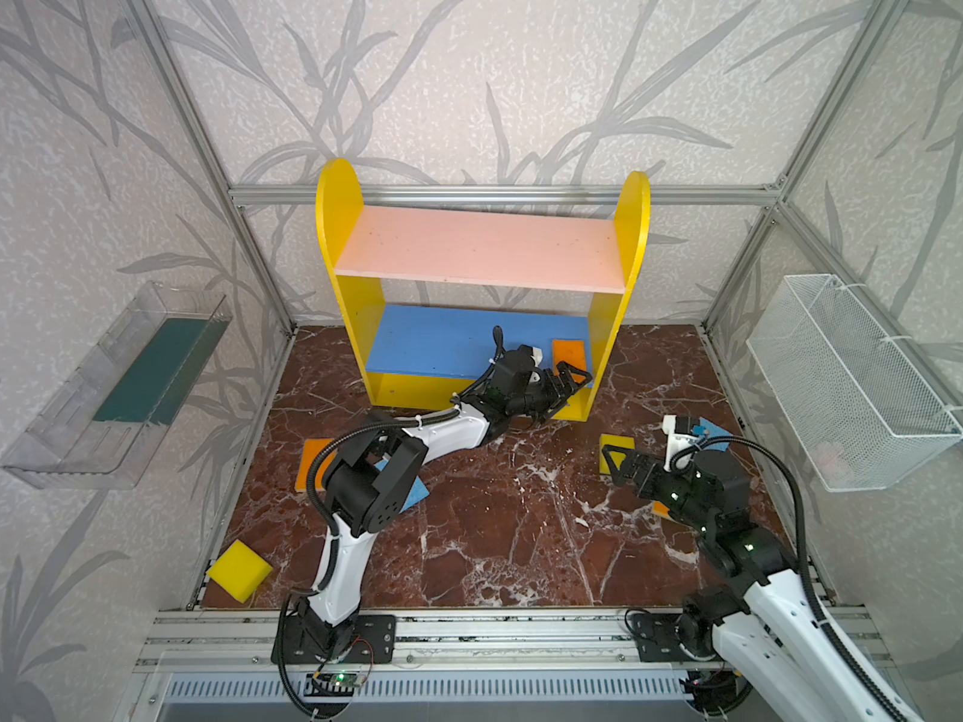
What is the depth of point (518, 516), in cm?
89.5
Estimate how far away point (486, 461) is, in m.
0.973
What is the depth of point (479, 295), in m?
1.213
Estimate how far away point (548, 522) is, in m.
0.884
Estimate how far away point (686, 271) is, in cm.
115.9
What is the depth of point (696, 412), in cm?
105.9
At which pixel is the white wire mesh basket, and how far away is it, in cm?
(854, 423), 78.4 cm
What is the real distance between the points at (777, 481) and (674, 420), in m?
0.483
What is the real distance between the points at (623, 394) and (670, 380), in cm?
13.9
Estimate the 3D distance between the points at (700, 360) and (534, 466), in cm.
55.2
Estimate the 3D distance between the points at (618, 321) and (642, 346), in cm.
45.7
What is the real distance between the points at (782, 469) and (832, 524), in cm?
36.5
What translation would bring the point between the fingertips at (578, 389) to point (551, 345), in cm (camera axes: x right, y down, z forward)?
-4.0, -9.3, 8.7
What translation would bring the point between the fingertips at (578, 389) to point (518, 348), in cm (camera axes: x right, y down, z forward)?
-12.1, -8.5, 0.7
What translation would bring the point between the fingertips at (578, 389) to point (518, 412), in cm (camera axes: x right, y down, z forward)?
-13.0, 3.5, -10.1
